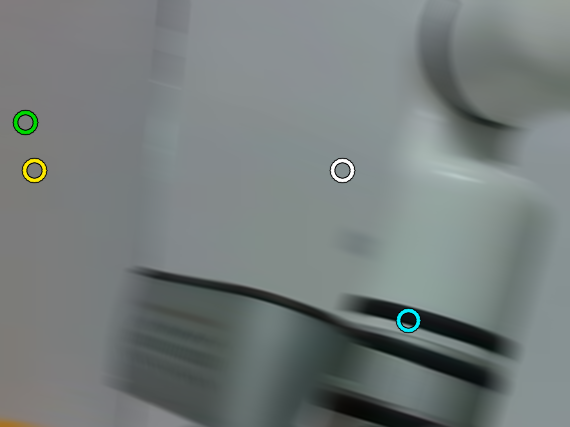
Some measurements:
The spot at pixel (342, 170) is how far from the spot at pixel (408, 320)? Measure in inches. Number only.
21.5

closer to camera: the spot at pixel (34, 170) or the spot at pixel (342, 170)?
spot at pixel (34, 170)

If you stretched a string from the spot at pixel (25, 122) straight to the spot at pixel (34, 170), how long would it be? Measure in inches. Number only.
1.4

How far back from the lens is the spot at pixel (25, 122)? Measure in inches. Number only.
30.7

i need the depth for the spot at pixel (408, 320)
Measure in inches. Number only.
15.7

